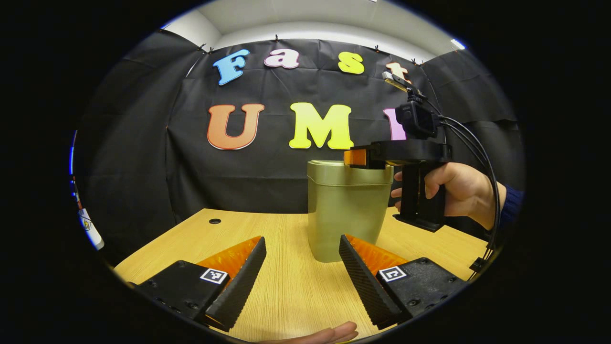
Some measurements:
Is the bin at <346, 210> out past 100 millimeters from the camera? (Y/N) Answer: Y.
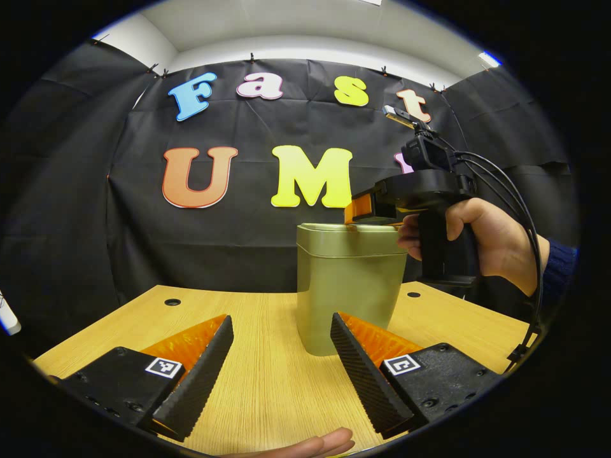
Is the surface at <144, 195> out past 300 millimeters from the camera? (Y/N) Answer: Y.
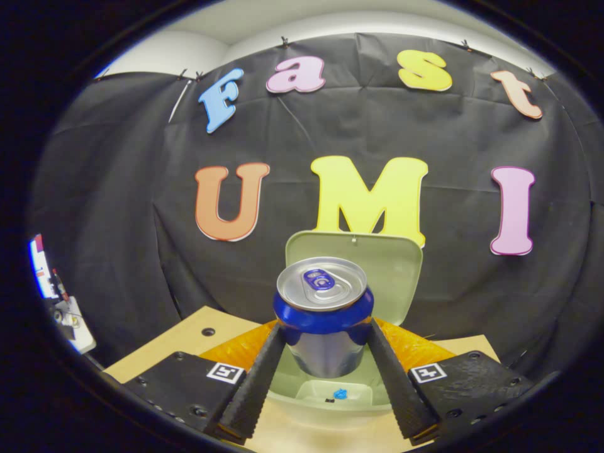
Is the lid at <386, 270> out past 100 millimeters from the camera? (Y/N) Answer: Y.
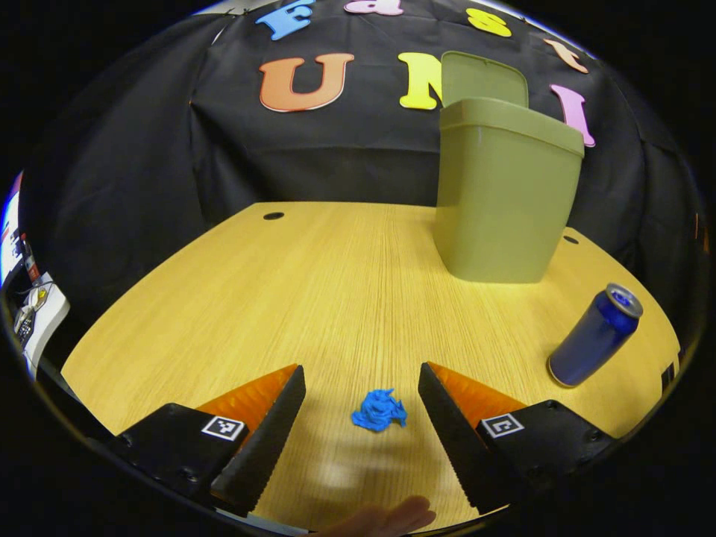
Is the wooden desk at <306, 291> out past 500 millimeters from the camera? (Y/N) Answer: N.
